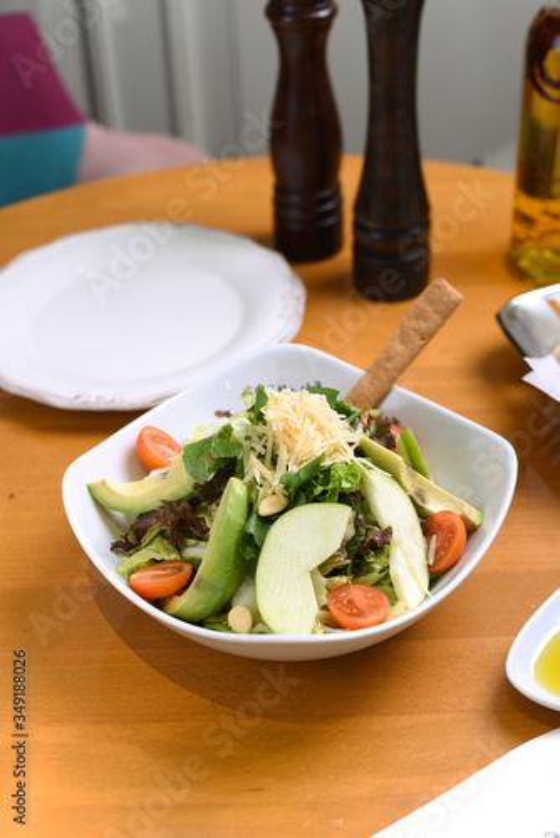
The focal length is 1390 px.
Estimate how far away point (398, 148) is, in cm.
97.0
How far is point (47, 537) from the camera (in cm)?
82.6
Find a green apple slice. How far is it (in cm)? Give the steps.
Location: (403, 535)
Edge pixels: (378, 470), (420, 602)
Apparent size = √((420 − 378)² + (602 − 470)²) = 139 px
Real size ≈ 7.2 cm
Distance from the camera = focal length × real size / apparent size = 1390 × 7.2 / 139 = 72.0 cm
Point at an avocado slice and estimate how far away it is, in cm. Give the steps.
Location: (217, 560)
Edge pixels: (191, 622), (245, 485)
Apparent size = √((245 − 191)² + (622 − 485)²) = 147 px
Real size ≈ 7.4 cm
Distance from the camera = focal length × real size / apparent size = 1390 × 7.4 / 147 = 70.0 cm
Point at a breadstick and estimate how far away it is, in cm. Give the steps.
Location: (406, 342)
Edge pixels: (354, 406), (451, 285)
Apparent size = √((451 − 354)² + (406 − 285)²) = 155 px
Real size ≈ 9.2 cm
Distance from the camera = focal length × real size / apparent size = 1390 × 9.2 / 155 = 82.5 cm
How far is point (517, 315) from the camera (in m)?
0.919
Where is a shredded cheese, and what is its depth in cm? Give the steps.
Location: (294, 438)
Edge pixels: (247, 466), (336, 413)
Apparent size = √((336 − 247)² + (466 − 413)²) = 104 px
Real size ≈ 5.5 cm
Distance from the camera = focal length × real size / apparent size = 1390 × 5.5 / 104 = 73.5 cm
